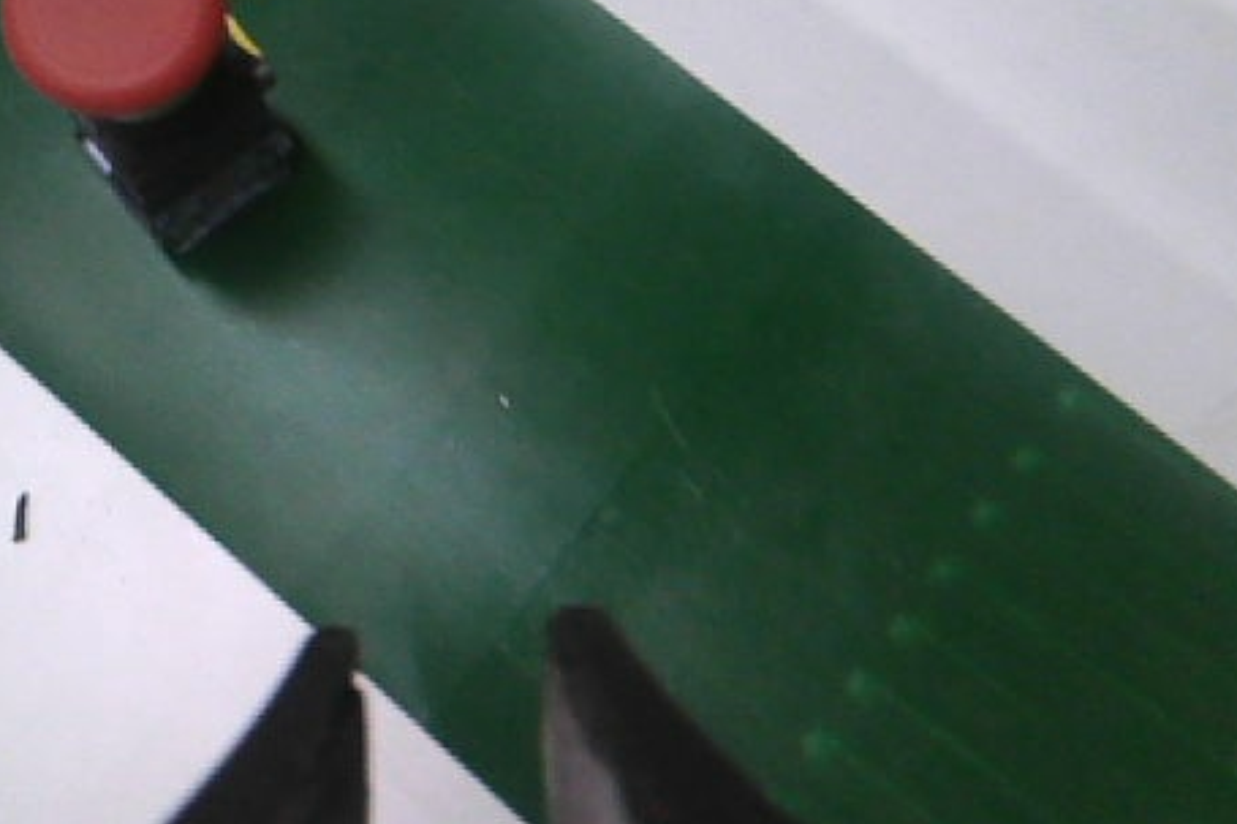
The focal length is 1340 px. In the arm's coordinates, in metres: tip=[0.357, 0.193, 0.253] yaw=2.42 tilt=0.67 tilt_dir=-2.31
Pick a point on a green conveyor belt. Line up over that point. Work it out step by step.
Green conveyor belt: at (555, 344)
Spot straight below the gripper: (466, 762)
Gap right in the image ~ 0.021 m
Gap up in the image ~ 0.087 m
Image right, in the arm's axes = (cos(yaw), sin(yaw)) = (cos(2.42), sin(2.42)) = (-0.751, 0.661)
Image up, in the arm's axes = (-sin(yaw), cos(yaw)) = (-0.661, -0.751)
Move = gap right * image right + gap up * image up = 0.021 * (-0.751, 0.661) + 0.087 * (-0.661, -0.751) = (-0.073, -0.051) m
Goal = tip + move = (0.357, 0.193) + (-0.073, -0.051) = (0.284, 0.142) m
Distance to move = sqrt((-0.073)**2 + (-0.051)**2) = 0.089 m
Lined up before the move (within 0.02 m)? 0.089 >= 0.02, so no
